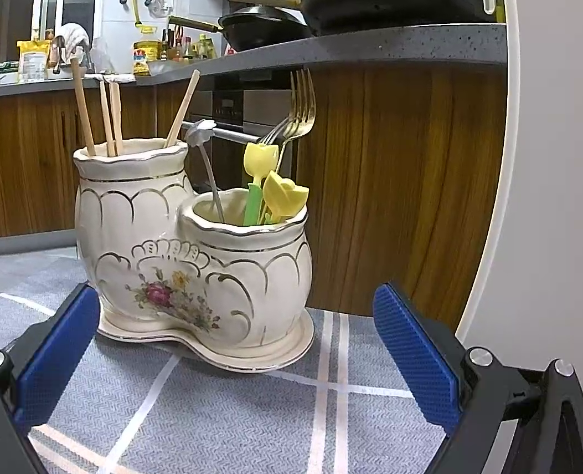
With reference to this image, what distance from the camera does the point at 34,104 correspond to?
1044 millimetres

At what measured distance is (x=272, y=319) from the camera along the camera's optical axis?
206mm

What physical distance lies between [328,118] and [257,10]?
77.7cm

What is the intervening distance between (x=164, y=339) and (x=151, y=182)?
0.116m

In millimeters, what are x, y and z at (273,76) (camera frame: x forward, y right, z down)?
(676, -31, -343)

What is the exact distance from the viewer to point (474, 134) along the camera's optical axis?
0.339 meters

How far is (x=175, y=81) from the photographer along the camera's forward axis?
1.083 meters

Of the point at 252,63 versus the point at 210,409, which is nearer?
the point at 210,409

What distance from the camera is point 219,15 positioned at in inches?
64.87

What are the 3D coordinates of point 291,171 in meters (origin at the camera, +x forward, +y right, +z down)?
(0.648, 0.001, -0.125)

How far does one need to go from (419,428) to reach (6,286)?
143.5cm

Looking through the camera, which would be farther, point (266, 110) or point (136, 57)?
point (136, 57)

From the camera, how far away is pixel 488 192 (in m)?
0.341

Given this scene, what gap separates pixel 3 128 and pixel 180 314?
144.1 centimetres

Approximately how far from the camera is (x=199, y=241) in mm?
194

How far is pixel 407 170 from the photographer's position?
17.02 inches

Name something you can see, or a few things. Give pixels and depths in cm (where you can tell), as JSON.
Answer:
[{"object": "steel spoon", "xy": [207, 162]}, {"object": "cream ceramic double holder", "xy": [194, 257], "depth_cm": 19.7}, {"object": "grey cloth", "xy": [238, 440], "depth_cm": 18.1}]

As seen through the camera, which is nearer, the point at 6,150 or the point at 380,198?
the point at 380,198
